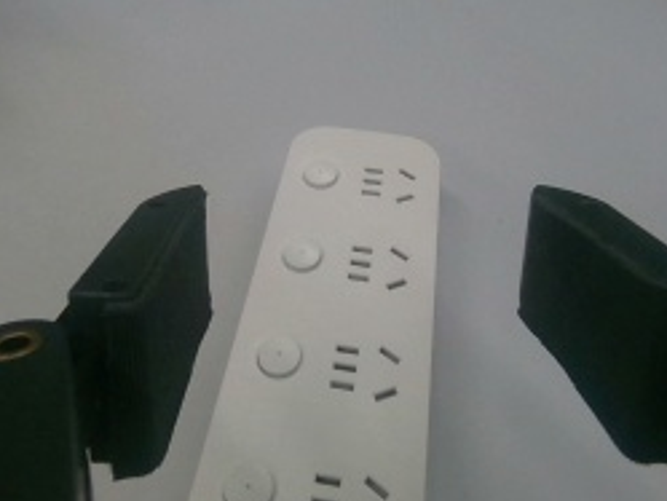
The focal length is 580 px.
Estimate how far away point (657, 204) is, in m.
0.284
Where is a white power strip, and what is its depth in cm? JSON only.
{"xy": [317, 446], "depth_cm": 17.7}
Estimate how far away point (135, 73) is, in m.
0.347
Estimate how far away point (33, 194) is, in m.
0.283
